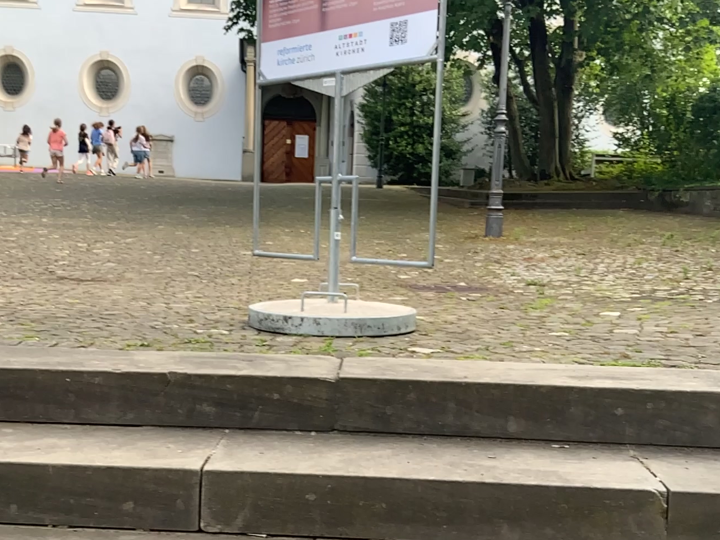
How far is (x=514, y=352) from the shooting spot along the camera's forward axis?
8.82ft

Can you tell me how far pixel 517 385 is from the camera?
235 centimetres

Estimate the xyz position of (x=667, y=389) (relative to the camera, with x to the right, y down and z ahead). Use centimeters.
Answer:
(80, 31, 235)

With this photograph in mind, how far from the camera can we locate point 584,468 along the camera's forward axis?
197 cm

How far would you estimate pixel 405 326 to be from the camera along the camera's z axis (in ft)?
9.57

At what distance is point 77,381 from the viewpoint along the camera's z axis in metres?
2.29

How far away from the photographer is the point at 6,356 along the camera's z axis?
7.84ft

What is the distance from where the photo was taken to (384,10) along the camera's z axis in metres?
3.12

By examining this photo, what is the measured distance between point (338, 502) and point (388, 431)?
27 cm

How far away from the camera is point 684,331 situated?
320 cm

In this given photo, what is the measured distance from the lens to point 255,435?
2086 millimetres

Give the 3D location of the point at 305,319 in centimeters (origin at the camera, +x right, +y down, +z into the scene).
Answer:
(-18, 16, 295)

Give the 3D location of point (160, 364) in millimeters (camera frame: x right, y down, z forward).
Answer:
(-537, 254, 2362)

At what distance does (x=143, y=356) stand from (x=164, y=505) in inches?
24.7
